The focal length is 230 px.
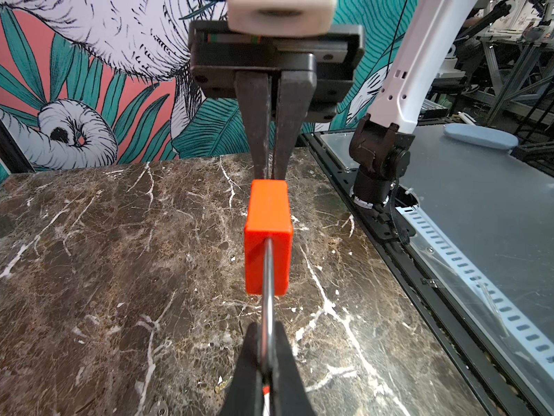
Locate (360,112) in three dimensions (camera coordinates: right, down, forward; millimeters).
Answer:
(251, -271, 709)

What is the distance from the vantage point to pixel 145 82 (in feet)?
1.71

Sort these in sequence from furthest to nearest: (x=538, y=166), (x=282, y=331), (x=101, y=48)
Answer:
1. (x=538, y=166)
2. (x=101, y=48)
3. (x=282, y=331)

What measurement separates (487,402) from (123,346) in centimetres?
39.1

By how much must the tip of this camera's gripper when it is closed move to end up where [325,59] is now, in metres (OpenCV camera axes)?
(0.034, -0.128, 0.038)

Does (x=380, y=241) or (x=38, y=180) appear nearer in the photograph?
(x=380, y=241)

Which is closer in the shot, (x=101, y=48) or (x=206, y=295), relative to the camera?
(x=206, y=295)

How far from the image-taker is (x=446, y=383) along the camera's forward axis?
0.26 meters

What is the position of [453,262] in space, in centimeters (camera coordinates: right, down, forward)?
(26.9, 7.8, 37.4)

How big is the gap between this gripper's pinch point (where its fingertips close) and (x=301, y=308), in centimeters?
23.1

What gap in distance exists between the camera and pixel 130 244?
373 millimetres

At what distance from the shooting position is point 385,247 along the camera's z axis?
395 mm

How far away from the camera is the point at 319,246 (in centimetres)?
39.0

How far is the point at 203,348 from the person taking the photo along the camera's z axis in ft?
0.89

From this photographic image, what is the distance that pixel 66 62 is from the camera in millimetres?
466

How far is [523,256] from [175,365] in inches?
20.60

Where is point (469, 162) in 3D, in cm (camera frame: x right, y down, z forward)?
(47.5, -10.6, 59.9)

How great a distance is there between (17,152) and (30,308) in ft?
1.53

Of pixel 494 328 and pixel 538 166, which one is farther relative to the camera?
pixel 538 166

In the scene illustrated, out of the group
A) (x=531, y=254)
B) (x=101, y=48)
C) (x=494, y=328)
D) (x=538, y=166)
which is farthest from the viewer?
(x=538, y=166)

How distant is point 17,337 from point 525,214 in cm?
80.9

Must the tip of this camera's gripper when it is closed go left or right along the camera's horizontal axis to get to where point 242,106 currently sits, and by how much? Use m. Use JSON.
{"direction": "left", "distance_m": 0.018}

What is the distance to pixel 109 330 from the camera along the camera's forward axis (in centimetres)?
27.8

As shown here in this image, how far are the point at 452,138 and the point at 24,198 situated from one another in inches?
41.82

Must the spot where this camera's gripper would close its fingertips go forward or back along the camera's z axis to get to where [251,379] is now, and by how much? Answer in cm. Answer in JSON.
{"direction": "back", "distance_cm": 2.9}

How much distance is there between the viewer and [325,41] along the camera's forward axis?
130 millimetres

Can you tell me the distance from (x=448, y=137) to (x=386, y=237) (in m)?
0.50
